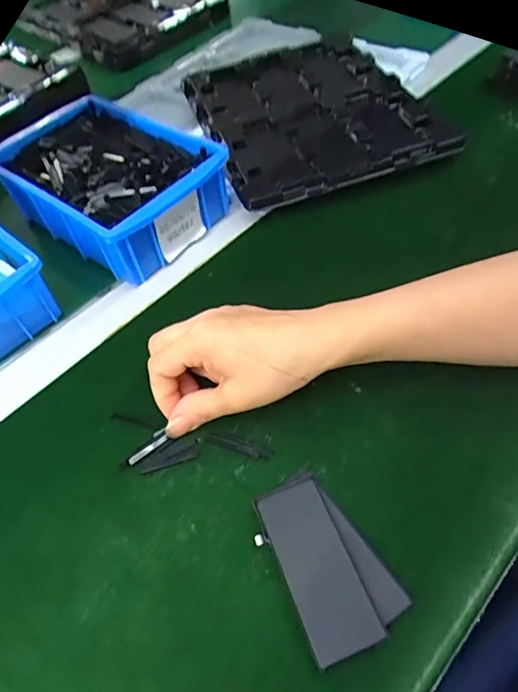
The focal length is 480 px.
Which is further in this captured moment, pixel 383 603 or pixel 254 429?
pixel 254 429

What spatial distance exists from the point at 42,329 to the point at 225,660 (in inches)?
11.00

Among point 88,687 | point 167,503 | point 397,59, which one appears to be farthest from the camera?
point 397,59

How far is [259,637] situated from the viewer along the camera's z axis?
0.815 ft

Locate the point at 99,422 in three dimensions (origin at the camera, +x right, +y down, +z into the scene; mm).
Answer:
(-112, 54, 341)

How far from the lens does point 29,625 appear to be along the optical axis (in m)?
0.266

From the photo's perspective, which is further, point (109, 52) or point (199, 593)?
point (109, 52)

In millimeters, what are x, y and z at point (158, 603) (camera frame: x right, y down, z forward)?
(-56, 142, 266)

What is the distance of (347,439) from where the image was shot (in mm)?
315

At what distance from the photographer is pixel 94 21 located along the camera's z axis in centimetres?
78.8

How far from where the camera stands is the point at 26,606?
0.272 meters

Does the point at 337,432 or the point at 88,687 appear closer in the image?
the point at 88,687

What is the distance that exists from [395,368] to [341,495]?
0.301 ft

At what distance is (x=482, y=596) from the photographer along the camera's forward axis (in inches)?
9.93

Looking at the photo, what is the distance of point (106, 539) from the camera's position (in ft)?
0.948

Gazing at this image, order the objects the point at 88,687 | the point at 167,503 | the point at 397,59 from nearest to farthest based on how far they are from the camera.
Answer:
the point at 88,687
the point at 167,503
the point at 397,59

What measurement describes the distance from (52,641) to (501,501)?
0.261 metres

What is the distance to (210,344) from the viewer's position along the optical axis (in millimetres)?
292

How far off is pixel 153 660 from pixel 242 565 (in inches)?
2.50

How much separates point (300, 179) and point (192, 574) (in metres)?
0.351

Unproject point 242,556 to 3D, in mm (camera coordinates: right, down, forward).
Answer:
(-9, 119, 275)

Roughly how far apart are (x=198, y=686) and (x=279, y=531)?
84 millimetres

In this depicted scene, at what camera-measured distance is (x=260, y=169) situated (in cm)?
46.7
